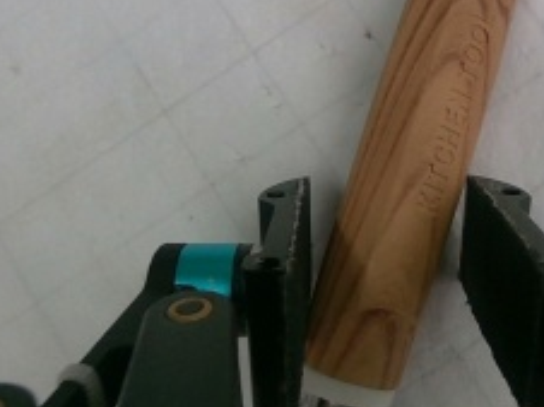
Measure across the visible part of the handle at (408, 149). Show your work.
Real size ≈ 1.9 cm
Opposite edges: (361, 135), (467, 168)
Size in the image = sqrt((467 - 361)^2 + (168 - 135)^2) = 111 px
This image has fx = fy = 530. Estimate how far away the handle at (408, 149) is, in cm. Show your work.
Distance from the camera = focal length * real size / size in the image = 530 * 1.9 / 111 = 9.1 cm
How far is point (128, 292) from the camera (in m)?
0.11
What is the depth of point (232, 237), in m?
0.11
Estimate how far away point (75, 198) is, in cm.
11.2
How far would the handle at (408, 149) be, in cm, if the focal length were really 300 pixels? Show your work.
Distance from the camera = focal length * real size / size in the image = 300 * 1.9 / 111 = 5.1 cm
